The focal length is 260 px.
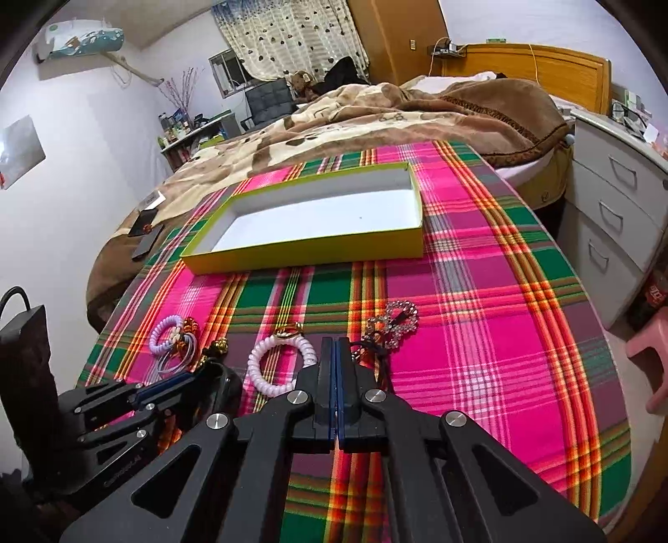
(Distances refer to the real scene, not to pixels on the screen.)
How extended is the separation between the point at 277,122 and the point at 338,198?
3.869ft

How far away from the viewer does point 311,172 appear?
439 millimetres

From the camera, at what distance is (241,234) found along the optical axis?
343mm

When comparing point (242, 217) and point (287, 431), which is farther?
point (242, 217)

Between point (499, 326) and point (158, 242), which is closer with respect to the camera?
point (499, 326)

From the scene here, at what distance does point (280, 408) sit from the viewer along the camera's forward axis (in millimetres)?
73

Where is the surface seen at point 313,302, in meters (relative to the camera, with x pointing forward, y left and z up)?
(0.218, 0.016, -0.019)

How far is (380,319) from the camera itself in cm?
17.4

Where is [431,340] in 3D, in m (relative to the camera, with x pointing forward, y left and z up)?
(0.165, -0.068, -0.041)

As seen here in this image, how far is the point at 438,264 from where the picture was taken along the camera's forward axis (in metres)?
0.210

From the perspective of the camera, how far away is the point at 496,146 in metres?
0.521

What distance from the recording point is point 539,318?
0.474 ft

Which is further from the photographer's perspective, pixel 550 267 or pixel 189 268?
pixel 189 268

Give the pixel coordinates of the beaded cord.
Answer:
(378,349)

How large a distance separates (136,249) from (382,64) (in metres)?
2.220

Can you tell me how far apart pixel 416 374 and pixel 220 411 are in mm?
128

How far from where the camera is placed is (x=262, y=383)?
0.166 m

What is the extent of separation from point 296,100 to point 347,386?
8.976 ft
